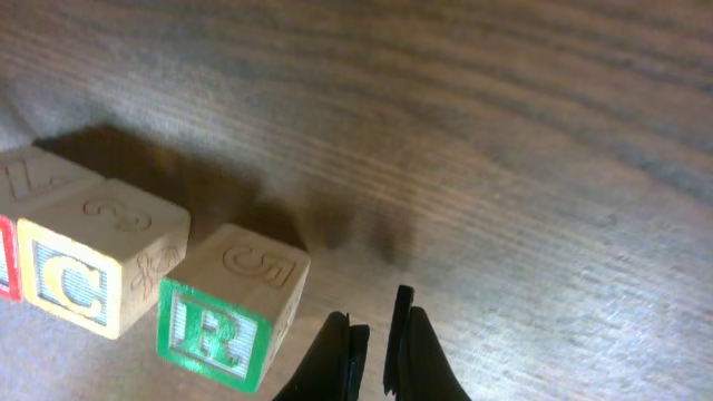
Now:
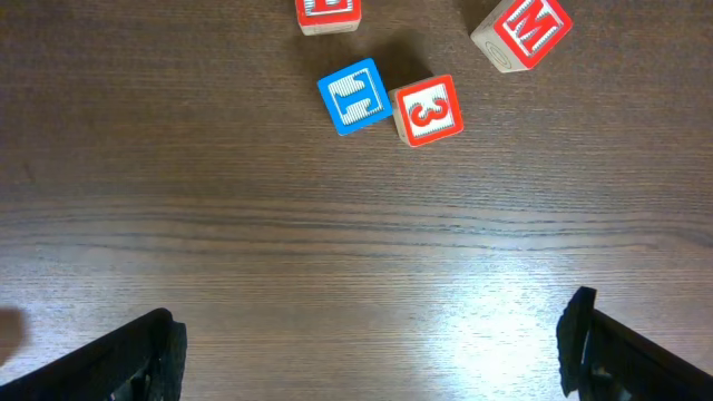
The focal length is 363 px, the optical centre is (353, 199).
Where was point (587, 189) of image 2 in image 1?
out of view
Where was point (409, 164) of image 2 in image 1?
out of view
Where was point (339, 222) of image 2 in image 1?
out of view
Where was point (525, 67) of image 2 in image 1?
out of view
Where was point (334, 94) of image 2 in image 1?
out of view
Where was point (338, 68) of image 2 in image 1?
out of view
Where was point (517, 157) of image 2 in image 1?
out of view
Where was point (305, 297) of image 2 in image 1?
out of view
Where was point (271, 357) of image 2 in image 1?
out of view
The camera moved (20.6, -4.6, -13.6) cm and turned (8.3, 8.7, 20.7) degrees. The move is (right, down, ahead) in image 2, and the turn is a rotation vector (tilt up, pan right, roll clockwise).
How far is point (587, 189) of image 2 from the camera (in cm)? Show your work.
Same point in image 1: out of view, so can't triangulate
Depth ≈ 23.8 cm
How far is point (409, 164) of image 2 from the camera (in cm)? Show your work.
Same point in image 1: out of view, so can't triangulate
Depth ≈ 22.6 cm
